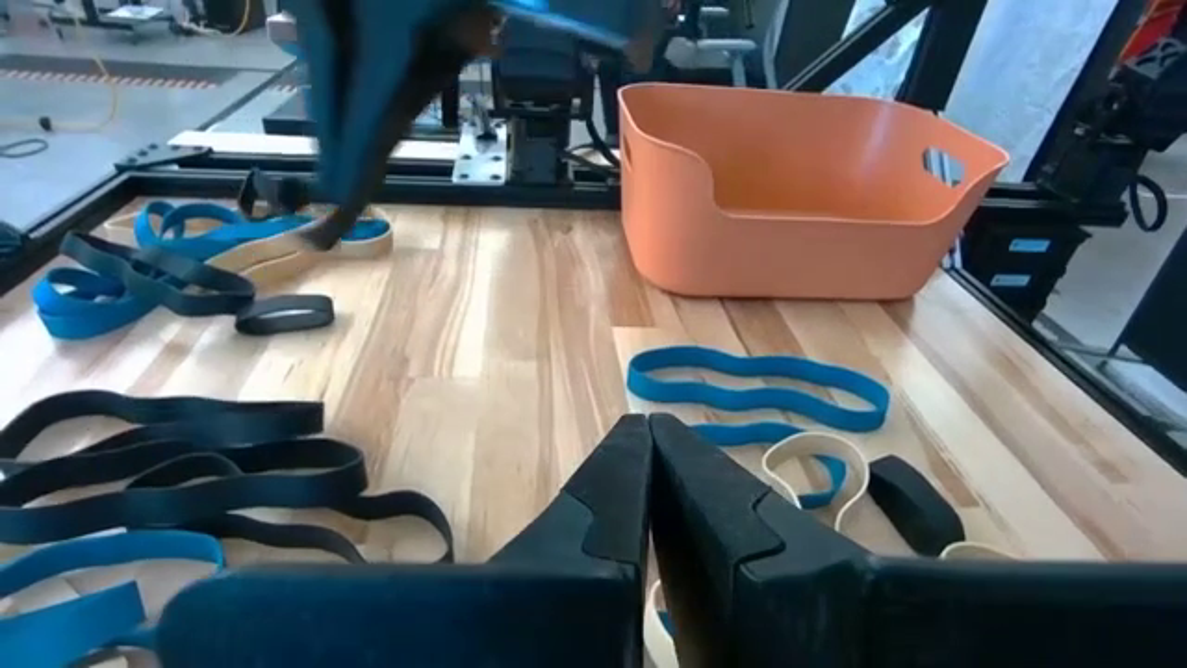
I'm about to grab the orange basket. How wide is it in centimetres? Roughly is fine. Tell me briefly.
It measures about 25 centimeters.
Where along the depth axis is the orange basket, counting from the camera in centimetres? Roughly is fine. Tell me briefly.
Its depth is about 58 centimeters.
